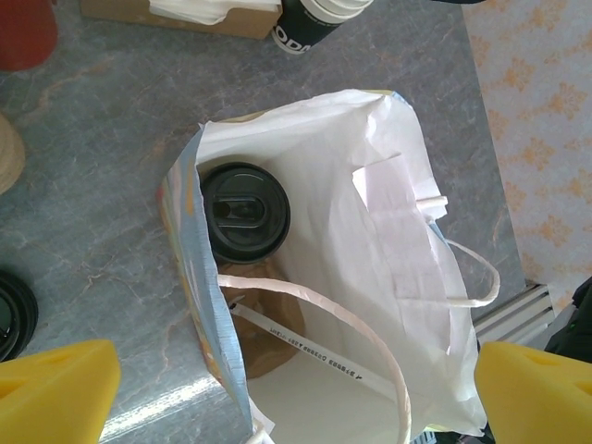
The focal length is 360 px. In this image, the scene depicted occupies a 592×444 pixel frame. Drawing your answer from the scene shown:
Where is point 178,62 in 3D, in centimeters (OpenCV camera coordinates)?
(-12.9, -18.4, 41.5)

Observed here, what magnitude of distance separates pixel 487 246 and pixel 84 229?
1.971ft

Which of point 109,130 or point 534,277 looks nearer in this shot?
point 109,130

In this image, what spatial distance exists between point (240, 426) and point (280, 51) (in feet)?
1.527

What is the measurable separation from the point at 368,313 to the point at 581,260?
1.793 ft

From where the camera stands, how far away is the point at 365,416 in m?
0.239

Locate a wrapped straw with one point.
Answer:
[310, 350]

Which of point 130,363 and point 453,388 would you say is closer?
point 453,388

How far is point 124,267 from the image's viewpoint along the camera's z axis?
377 millimetres

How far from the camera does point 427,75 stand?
0.584 m

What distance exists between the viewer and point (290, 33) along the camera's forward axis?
0.435 meters

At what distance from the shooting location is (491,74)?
67.1 cm

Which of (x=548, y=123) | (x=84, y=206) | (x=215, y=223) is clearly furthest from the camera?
(x=548, y=123)

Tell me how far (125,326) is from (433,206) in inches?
12.75

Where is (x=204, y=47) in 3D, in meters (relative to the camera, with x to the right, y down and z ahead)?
(-0.103, -0.208, 0.429)

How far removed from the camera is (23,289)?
30.4 cm

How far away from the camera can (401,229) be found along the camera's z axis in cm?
23.3

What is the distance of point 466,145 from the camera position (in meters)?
0.613
